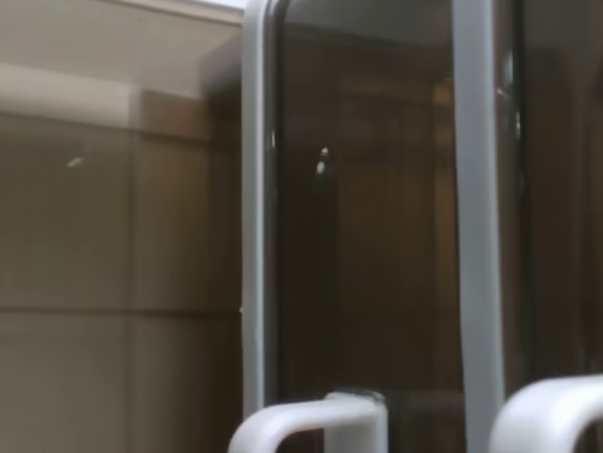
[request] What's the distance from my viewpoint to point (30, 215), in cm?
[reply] Somewhere near 30.8 centimetres.
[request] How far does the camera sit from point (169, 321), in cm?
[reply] Maybe 33.6 centimetres.
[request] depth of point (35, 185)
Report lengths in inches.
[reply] It's about 12.2 inches away.
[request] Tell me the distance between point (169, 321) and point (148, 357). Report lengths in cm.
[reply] About 1.6 centimetres, straight-line.
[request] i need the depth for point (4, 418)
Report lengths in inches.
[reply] The camera is 11.9 inches from point (4, 418).
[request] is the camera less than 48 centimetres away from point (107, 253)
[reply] yes
